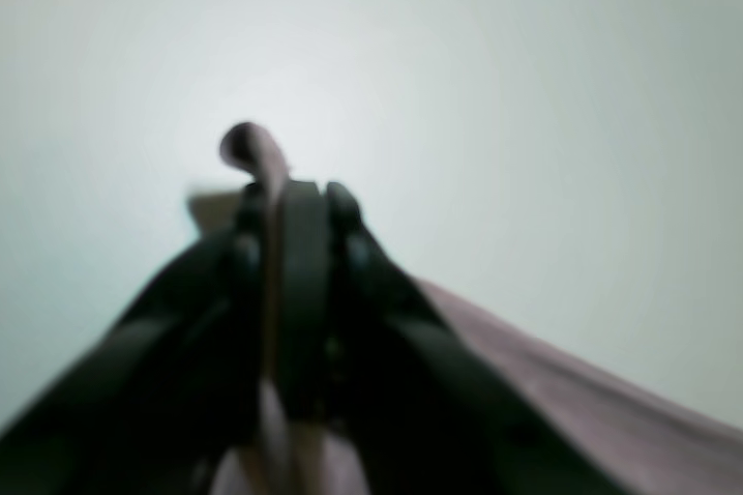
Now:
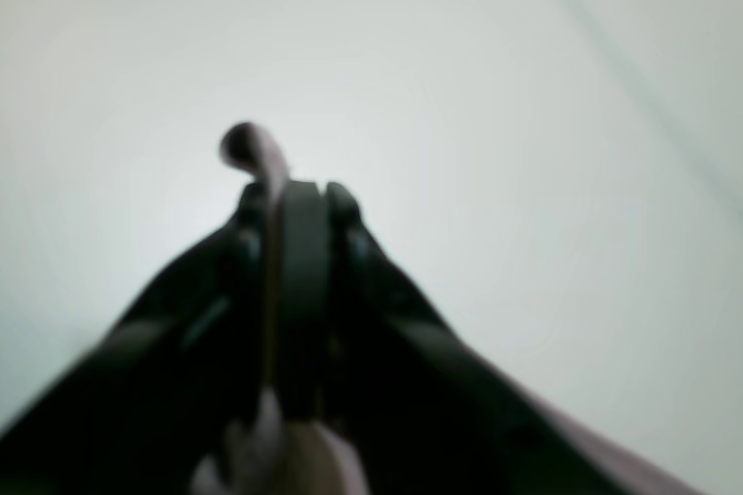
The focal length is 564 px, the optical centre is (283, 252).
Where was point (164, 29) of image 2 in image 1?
out of view
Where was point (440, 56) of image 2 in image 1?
out of view
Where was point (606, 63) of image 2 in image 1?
out of view
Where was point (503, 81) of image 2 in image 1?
out of view
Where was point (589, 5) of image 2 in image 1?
out of view
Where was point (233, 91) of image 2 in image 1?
out of view
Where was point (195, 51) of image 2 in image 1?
out of view
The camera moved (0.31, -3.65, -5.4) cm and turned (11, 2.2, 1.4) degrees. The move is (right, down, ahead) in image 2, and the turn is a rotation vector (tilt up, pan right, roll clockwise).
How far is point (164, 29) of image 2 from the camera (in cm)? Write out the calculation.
In image 1: out of view, so can't triangulate
Depth by eye ~ 22.4 cm
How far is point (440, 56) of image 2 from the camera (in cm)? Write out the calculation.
In image 1: out of view, so can't triangulate
Depth by eye ~ 25.5 cm
